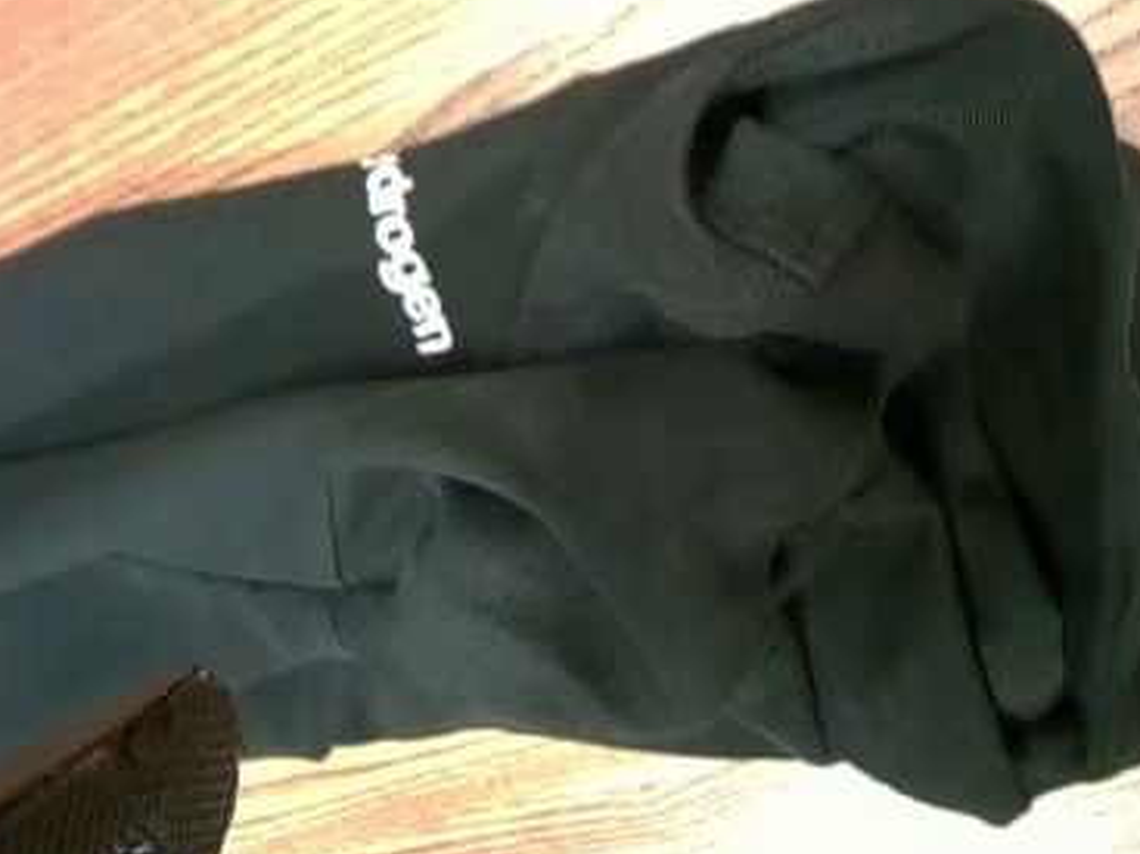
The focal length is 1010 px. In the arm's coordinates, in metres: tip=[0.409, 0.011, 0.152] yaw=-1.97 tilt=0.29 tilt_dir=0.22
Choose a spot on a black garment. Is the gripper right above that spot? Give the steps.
Black garment: pixel (815, 489)
Going straight down, the gripper lands at: (812, 391)
Offset right in the picture ≈ 0.002 m
Offset up in the picture ≈ -0.022 m
Picture right, in the arm's axes = (cos(yaw), sin(yaw)) = (cos(-1.97), sin(-1.97)) = (-0.389, -0.921)
Picture up, in the arm's axes = (-sin(yaw), cos(yaw)) = (0.921, -0.389)
Move = offset right × picture right + offset up × picture up = 0.002 × (-0.389, -0.921) + (-0.022) × (0.921, -0.389) = (-0.021, 0.007) m
Target = tip + move = (0.409, 0.011) + (-0.021, 0.007) = (0.388, 0.018) m
Distance to move = √((-0.021)² + 0.007²) = 0.022 m
Lined up (within 0.02 m)? 0.022 ≥ 0.02, so no
